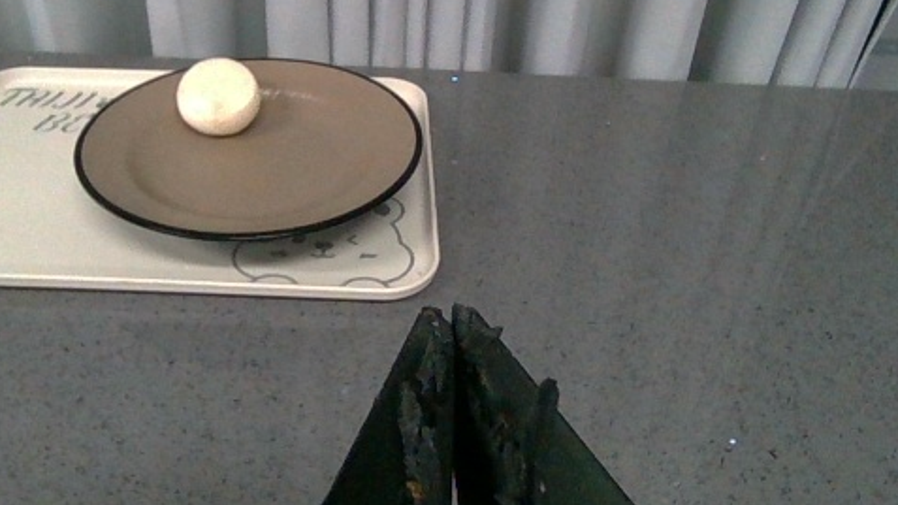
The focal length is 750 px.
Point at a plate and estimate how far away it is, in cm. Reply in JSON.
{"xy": [334, 142], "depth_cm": 54.1}
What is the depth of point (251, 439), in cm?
35.0
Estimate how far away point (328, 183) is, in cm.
49.5
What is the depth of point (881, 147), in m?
0.590
